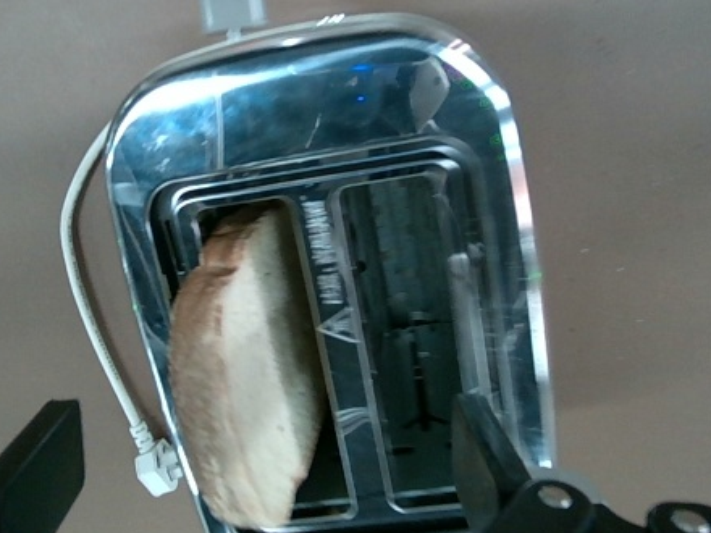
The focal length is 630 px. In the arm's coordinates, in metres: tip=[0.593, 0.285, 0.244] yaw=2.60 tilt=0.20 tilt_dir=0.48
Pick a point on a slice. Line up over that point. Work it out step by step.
Slice: pixel (246, 377)
Spot straight below the gripper: (304, 286)
Error right in the picture ≈ -0.015 m
Error up in the picture ≈ -0.017 m
Picture right, in the arm's axes = (cos(yaw), sin(yaw)) = (cos(2.60), sin(2.60)) = (-0.857, 0.516)
Picture up, in the arm's axes = (-sin(yaw), cos(yaw)) = (-0.516, -0.857)
Move = error right × picture right + error up × picture up = -0.015 × (-0.857, 0.516) + (-0.017) × (-0.516, -0.857) = (0.022, 0.007) m
Goal = tip + move = (0.593, 0.285) + (0.022, 0.007) = (0.615, 0.292) m
Distance to move = √(0.022² + 0.007²) = 0.023 m
Lined up before moving (within 0.02 m)? 0.023 ≥ 0.02, so no
